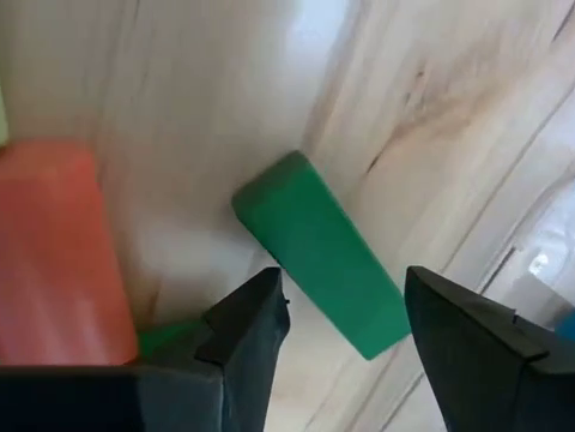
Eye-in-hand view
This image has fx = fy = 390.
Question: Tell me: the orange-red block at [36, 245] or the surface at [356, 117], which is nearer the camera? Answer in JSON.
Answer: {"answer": "orange-red block at [36, 245]"}

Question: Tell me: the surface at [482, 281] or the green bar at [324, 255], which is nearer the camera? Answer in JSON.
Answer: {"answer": "green bar at [324, 255]"}

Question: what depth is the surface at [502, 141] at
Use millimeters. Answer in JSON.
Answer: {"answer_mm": 124}

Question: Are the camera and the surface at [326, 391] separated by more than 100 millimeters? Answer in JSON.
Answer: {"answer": true}

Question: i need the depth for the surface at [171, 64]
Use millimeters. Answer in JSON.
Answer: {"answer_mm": 94}

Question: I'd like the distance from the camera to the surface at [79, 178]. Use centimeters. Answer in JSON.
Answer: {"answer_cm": 8.7}

